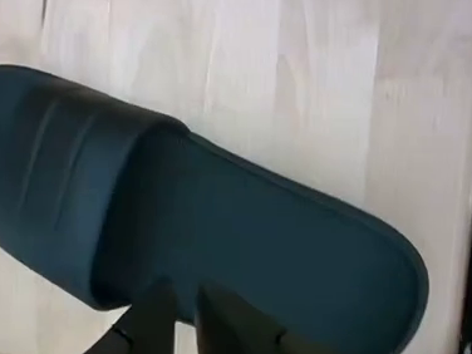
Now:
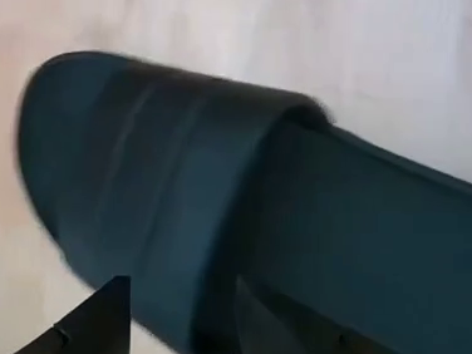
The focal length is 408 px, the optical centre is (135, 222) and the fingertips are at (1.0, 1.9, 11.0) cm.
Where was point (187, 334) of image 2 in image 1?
[88, 286]
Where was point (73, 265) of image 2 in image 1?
[2, 245]
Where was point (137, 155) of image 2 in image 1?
[48, 157]
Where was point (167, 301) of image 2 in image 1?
[74, 264]
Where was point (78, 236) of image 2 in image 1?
[5, 221]
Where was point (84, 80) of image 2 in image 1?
[5, 92]
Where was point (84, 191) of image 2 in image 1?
[8, 186]
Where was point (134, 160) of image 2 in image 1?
[46, 161]
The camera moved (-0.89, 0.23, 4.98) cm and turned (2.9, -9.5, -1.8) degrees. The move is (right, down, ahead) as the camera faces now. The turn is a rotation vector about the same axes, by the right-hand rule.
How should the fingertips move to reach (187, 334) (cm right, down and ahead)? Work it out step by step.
Same point in image 1: (88, 286)
Lens distortion: small
Corrected for the turn = (88, 286) rotated by (-2.9, 9.5, 1.8) degrees = (153, 307)
Parallax in x = 153 - 187 = -34 px
Pixels from centre = 153 - 135 = 18 px
Depth = (focal length * move right - pixels from centre * move ahead) / parallax = (408 * (-0.89) - 18 * 4.98) / (-34) = (-363.12 - 89.64) / (-34) = -452.76 / (-34) = 13.3 cm
Right of the camera = (x - centre x) * depth / focal length = (187 - 135) * 13.3 / 408 = 1.7 cm
Down from the camera = (y - centre y) * depth / focal length = (334 - 222) * 13.3 / 408 = 3.7 cm
From the fingertips = (right, down, depth) - fingertips = (1.7, 3.7, 13.3) - (1.0, 1.9, 11.0) = (0.7, 1.8, 2.3) cm
Between the fingers? no
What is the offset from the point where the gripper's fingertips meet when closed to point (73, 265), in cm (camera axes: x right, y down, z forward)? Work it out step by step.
Same point in image 1: (2, 245)
Lens distortion: small
Corrected for the turn = (2, 245) rotated by (-2.9, 9.5, 1.8) degrees = (72, 262)
Parallax in y = 262 - 265 = -3 px, too small to triangulate
Estimated depth: about 16.6 cm
Right of the camera = (x - centre x) * depth / focal length = (73 - 135) * 16.6 / 408 = -2.5 cm
Down from the camera = (y - centre y) * depth / focal length = (265 - 222) * 16.6 / 408 = 1.7 cm
From the fingertips = (right, down, depth) - fingertips = (-2.5, 1.7, 16.6) - (1.0, 1.9, 11.0) = (-3.5, -0.2, 5.6) cm
Between the fingers? no
